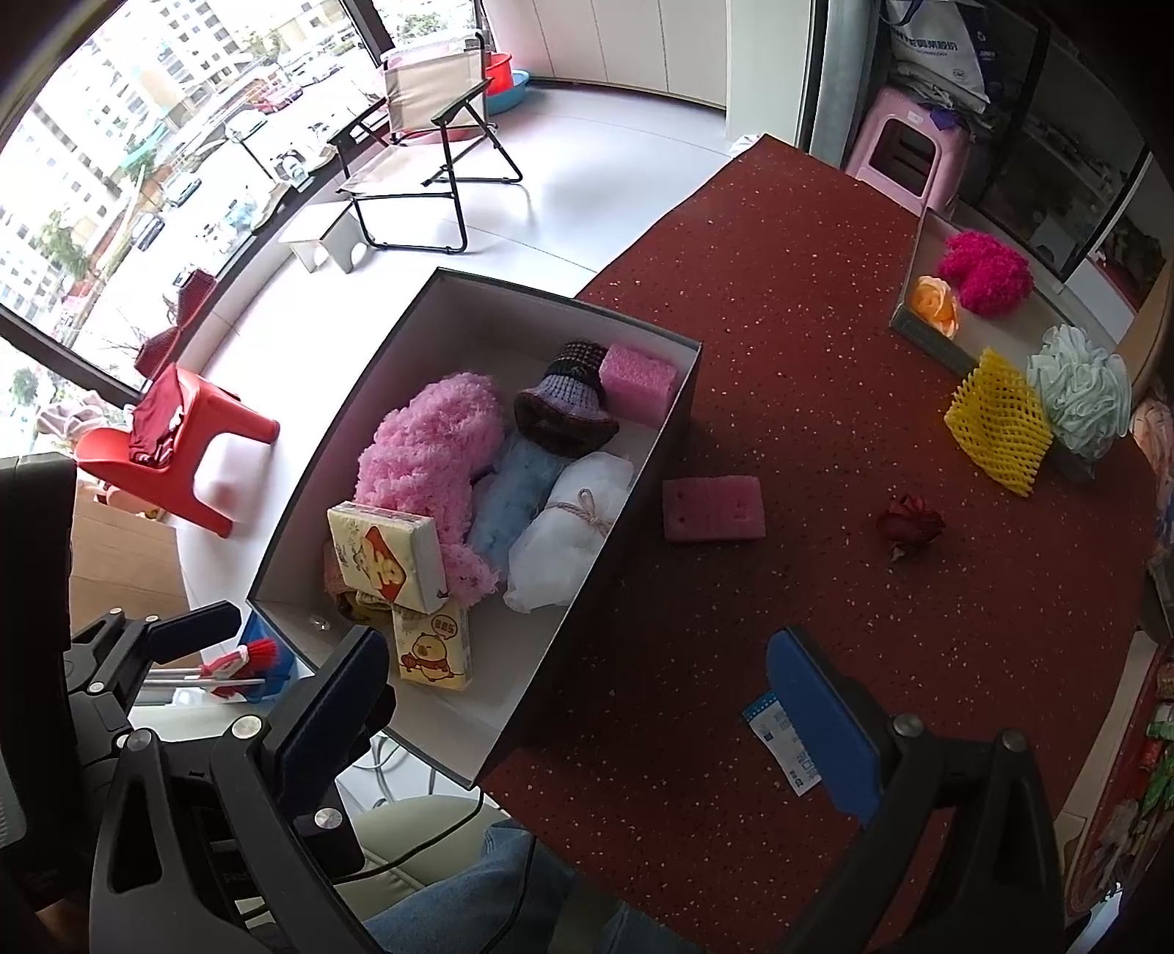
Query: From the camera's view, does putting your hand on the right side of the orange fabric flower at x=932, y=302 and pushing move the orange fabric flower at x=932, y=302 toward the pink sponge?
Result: yes
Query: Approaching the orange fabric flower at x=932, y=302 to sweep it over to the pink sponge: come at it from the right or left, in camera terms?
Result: right
